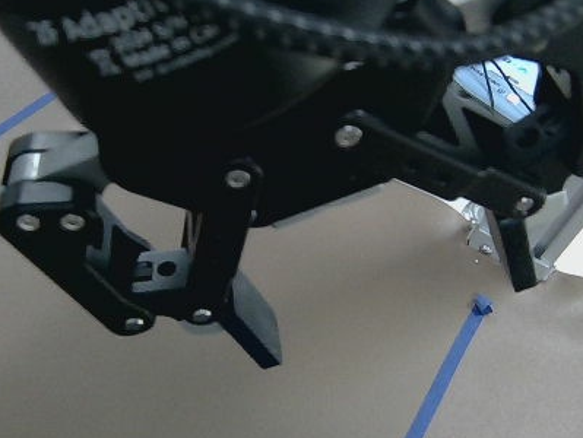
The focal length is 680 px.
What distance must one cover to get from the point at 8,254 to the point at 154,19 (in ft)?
1.377

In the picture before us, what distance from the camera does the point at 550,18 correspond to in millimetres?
113

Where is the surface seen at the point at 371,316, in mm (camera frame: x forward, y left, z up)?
(497, -59, -71)

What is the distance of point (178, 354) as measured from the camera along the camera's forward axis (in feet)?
1.472

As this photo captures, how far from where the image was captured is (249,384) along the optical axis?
0.444 meters

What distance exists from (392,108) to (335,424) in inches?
13.44

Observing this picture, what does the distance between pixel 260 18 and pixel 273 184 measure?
51 mm

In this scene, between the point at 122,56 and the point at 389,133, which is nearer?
the point at 122,56

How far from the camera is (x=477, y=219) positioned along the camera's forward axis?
55.1 cm

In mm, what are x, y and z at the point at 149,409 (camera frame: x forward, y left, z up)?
(420, 89, -120)

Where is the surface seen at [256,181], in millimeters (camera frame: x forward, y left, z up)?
(140, 7, 8)

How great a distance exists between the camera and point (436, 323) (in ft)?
1.652

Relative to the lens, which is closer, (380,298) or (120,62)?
(120,62)

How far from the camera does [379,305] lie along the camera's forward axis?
1.654ft

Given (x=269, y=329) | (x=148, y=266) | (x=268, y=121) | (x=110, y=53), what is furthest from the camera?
(x=269, y=329)

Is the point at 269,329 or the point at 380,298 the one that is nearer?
the point at 269,329

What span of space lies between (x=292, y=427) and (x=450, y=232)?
0.732 ft

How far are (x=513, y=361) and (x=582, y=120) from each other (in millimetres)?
381

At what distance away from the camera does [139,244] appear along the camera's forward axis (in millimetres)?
176

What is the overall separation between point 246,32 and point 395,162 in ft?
0.178

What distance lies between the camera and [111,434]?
1.332ft

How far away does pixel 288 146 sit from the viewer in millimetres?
136

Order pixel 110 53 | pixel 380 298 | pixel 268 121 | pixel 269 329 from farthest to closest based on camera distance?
1. pixel 380 298
2. pixel 269 329
3. pixel 268 121
4. pixel 110 53
